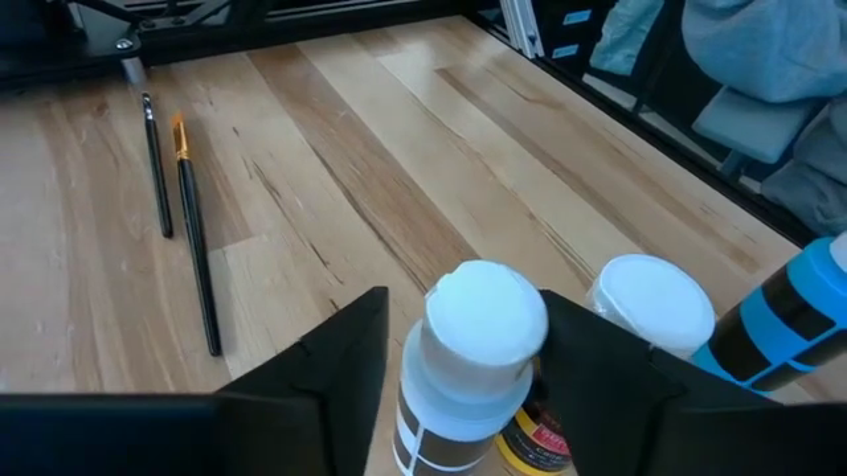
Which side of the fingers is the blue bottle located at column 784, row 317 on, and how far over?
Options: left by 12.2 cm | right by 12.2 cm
right by 12.2 cm
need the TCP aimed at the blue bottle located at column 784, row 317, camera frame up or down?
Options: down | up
down
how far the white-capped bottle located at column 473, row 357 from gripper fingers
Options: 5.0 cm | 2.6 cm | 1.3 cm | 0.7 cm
2.6 cm
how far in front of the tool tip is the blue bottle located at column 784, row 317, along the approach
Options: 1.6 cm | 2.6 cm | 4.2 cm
4.2 cm
